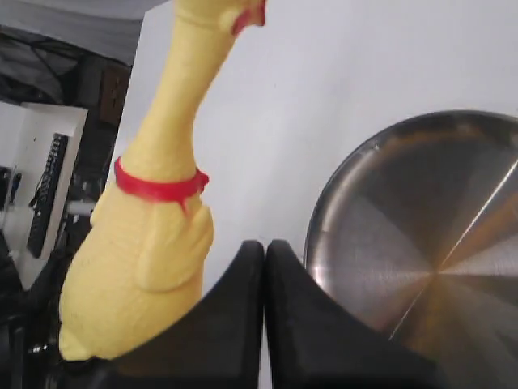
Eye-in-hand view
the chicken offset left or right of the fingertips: Left by 8.4 cm.
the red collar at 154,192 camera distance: 25.9 cm.
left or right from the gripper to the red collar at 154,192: Left.
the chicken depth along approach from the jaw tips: 13.4 cm.
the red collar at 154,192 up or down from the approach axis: Down.
